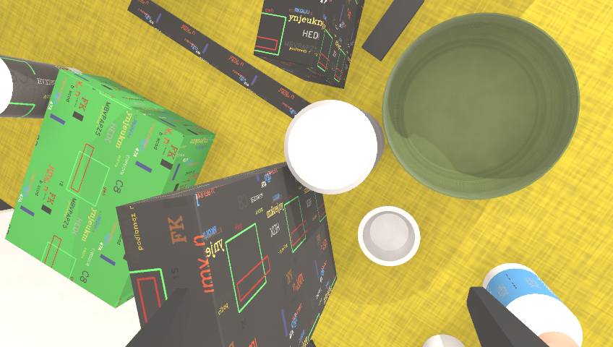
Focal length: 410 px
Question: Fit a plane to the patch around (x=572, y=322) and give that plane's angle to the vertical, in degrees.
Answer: 28

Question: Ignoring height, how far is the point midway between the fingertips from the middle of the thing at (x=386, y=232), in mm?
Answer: 38

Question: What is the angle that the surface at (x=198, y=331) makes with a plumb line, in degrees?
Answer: 90

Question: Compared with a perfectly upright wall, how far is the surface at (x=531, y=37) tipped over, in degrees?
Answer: 12

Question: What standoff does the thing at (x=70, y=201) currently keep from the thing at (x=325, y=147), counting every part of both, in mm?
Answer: 109

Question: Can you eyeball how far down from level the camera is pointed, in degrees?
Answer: 75

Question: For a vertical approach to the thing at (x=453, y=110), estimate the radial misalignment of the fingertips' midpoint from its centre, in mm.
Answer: 114

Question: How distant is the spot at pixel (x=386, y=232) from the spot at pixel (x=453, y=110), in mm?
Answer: 130

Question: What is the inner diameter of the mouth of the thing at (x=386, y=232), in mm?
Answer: 48

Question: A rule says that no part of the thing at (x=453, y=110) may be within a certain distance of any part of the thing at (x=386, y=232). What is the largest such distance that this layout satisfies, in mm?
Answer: 36

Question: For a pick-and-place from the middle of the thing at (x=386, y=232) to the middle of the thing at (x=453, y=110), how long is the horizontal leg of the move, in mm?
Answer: 132

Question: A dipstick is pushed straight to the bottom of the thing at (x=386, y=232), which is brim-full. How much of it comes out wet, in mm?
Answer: 16

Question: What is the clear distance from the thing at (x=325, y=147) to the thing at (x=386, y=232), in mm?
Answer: 33

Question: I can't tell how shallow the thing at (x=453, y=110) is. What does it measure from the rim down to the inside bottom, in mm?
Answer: 47

